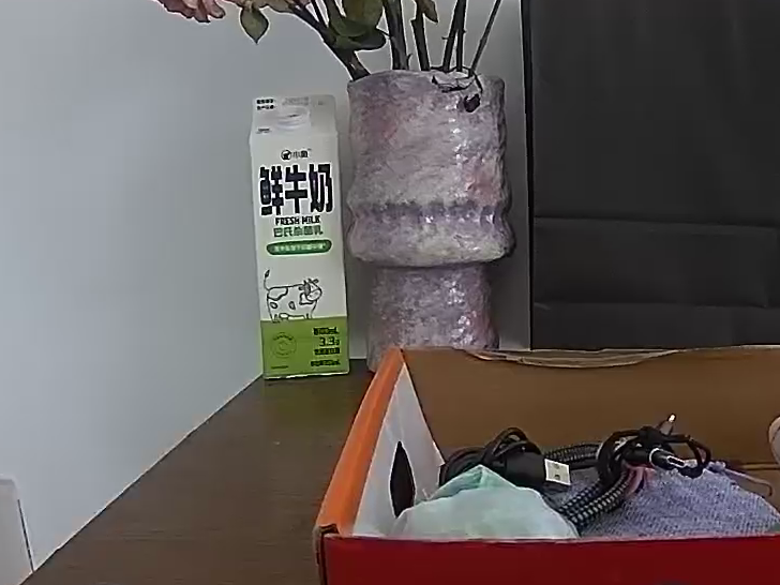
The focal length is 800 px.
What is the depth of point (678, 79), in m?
0.550
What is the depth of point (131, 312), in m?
0.778
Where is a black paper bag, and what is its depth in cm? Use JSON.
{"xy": [686, 104], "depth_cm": 55.2}
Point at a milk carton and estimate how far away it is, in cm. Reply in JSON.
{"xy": [293, 143], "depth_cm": 61.9}
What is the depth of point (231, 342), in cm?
76.8
